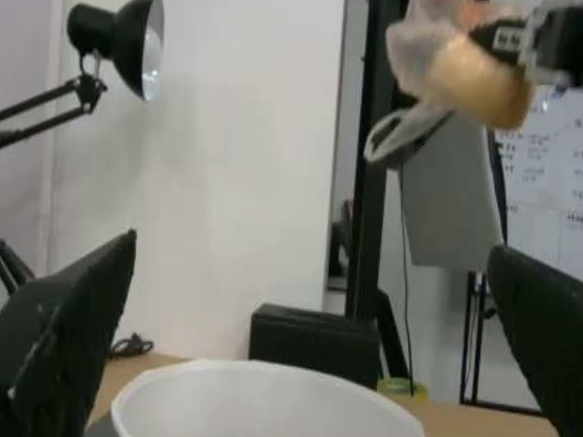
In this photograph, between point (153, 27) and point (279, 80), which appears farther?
point (279, 80)

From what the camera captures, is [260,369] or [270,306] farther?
[270,306]

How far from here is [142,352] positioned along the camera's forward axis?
2.703 feet

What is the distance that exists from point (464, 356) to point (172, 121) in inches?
88.87

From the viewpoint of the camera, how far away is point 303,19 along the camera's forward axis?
2.793ft

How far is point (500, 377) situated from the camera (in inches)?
113.65

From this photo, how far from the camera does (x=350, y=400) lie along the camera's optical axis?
0.419 meters

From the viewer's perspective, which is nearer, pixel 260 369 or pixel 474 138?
pixel 260 369

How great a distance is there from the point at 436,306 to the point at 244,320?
234.3cm

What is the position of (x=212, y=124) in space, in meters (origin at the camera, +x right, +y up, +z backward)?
(-0.150, 0.133, -0.865)

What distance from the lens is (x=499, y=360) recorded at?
289.0 cm

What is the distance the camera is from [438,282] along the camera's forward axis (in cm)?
293.7

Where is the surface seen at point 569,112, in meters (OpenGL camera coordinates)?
(1.588, 0.452, -2.704)

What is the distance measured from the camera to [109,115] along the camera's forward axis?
88.4cm

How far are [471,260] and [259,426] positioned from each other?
5.404ft

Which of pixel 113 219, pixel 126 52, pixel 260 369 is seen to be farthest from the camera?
pixel 113 219

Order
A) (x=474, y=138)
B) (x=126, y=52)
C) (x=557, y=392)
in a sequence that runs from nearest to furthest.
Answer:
1. (x=557, y=392)
2. (x=126, y=52)
3. (x=474, y=138)

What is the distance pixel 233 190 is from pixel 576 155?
2.551m

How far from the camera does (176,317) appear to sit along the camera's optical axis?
0.856 m

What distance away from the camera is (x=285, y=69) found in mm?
853

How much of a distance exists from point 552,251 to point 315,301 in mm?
2461

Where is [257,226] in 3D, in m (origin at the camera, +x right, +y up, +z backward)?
(-0.064, -0.011, -0.850)

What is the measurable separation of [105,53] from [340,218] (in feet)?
7.566
